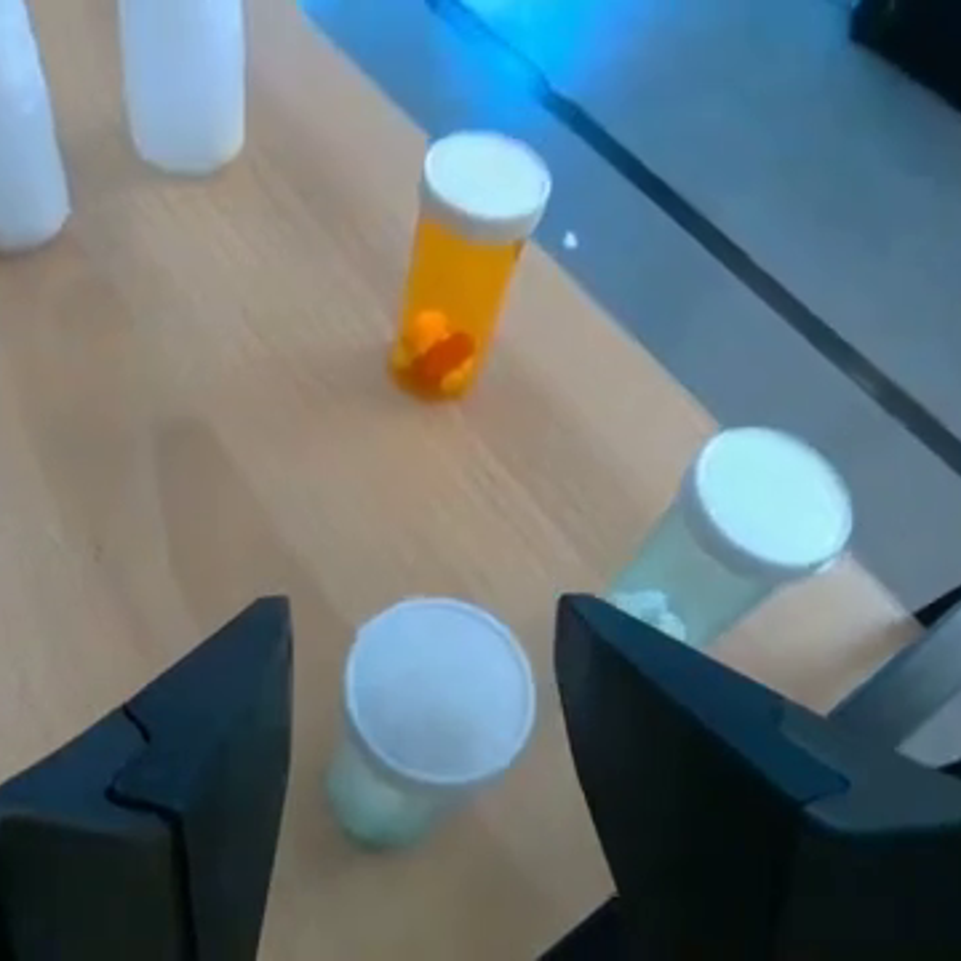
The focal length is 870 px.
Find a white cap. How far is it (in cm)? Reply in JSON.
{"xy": [436, 666], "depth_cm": 11.8}
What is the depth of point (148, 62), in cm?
22.8
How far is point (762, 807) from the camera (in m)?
0.06
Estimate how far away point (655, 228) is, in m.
1.83
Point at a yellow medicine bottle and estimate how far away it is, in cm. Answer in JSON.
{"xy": [484, 172], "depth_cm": 17.5}
